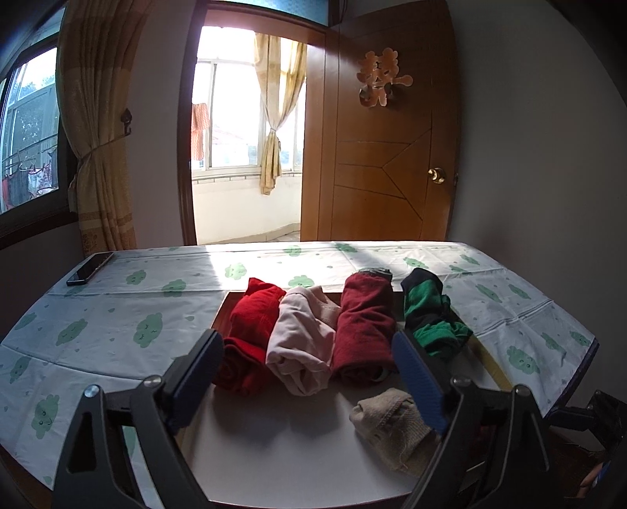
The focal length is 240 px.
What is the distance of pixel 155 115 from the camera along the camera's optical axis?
0.726m

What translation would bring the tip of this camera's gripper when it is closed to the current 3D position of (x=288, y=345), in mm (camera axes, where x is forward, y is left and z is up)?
(77, 18, -35)

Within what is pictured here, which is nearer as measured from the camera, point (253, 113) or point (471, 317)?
point (471, 317)

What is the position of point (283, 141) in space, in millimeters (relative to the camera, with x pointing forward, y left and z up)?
(2333, 269, 1364)

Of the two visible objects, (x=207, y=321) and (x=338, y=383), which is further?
(x=207, y=321)

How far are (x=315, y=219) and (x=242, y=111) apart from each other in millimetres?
1547

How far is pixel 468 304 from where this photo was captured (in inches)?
14.37

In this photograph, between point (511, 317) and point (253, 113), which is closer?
point (511, 317)

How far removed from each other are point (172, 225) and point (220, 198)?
1364mm

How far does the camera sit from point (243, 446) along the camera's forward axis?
15.3 cm

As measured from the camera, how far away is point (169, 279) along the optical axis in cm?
39.8

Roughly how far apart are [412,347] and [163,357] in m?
0.263

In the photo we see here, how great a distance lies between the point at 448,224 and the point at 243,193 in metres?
2.037

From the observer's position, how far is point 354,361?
20.3 cm

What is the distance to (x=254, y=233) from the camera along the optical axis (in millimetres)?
2616

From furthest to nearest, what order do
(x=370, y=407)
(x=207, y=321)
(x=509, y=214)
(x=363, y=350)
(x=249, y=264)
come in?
(x=509, y=214) > (x=249, y=264) > (x=207, y=321) > (x=363, y=350) > (x=370, y=407)

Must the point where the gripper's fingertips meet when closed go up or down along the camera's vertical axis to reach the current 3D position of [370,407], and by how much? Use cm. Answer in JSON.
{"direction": "down", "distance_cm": 6.9}

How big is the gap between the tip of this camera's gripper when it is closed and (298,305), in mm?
131

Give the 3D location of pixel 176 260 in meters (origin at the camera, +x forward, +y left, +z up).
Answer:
(0.476, 0.291, 0.017)

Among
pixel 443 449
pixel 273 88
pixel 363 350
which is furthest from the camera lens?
pixel 273 88

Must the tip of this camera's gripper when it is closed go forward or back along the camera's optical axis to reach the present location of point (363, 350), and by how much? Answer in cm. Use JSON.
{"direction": "forward", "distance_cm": 7.9}

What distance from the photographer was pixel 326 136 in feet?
4.106

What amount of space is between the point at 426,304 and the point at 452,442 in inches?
9.84

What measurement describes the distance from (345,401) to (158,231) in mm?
1096

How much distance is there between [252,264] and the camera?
1.564 feet

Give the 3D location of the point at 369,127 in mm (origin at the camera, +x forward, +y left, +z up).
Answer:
(1014, -302, 696)

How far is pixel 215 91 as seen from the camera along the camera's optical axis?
176.3 cm
